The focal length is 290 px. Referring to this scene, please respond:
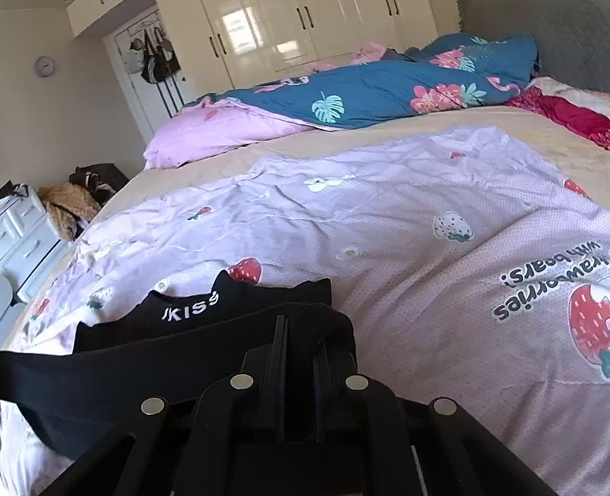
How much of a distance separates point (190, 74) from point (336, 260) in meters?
2.683

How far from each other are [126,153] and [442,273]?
11.108ft

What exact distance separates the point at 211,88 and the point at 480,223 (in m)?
2.679

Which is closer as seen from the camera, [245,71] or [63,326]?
[63,326]

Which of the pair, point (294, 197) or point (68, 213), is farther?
point (68, 213)

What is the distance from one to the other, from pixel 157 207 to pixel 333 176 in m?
0.456

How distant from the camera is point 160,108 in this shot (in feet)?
9.390

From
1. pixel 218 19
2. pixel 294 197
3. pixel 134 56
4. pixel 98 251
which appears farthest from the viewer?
pixel 134 56

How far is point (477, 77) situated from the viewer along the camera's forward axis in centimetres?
76.2

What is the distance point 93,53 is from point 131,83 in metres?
0.690

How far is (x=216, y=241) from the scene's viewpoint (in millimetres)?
497

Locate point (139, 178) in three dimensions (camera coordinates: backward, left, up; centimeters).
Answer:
(-128.8, 86.2, 37.0)

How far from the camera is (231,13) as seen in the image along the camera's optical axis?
1855mm

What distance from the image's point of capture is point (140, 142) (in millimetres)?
2947

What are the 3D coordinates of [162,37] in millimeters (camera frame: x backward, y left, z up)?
(-2310, 1605, 2423)

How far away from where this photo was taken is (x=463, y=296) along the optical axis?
27.0 cm

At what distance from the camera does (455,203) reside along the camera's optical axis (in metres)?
0.400

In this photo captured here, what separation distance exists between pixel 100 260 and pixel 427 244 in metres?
0.710

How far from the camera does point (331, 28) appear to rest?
2.006 metres

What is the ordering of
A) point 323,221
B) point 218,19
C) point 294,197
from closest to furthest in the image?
point 323,221, point 294,197, point 218,19

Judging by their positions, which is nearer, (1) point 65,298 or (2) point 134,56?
(1) point 65,298

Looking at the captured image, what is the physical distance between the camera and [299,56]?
2179 millimetres

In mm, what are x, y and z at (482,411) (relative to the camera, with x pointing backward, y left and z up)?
(-170, -144, -130)
